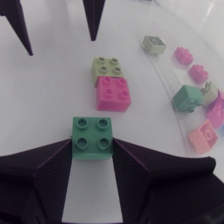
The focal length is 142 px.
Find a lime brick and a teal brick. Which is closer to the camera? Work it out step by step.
Lime brick: pixel (106, 66), depth ≈ 15.6 cm
Teal brick: pixel (93, 133), depth ≈ 10.6 cm
Compare the depths: 10.6 < 15.6
Answer: teal brick
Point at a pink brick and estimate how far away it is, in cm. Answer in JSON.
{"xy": [112, 93], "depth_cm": 13.5}
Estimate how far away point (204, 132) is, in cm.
12.9
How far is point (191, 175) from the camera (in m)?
0.04
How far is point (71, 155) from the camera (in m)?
0.10
